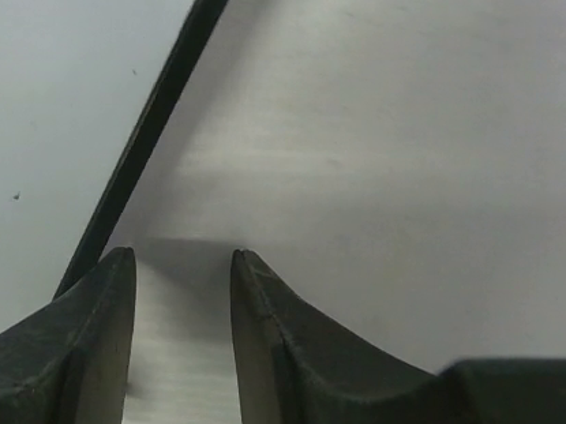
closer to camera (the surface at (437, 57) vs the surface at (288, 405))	surface at (288, 405)
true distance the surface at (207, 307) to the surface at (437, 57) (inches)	3.2
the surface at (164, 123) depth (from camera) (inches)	5.5
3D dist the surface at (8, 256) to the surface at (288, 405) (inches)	4.8
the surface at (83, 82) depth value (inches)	5.5
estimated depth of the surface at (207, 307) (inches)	6.2
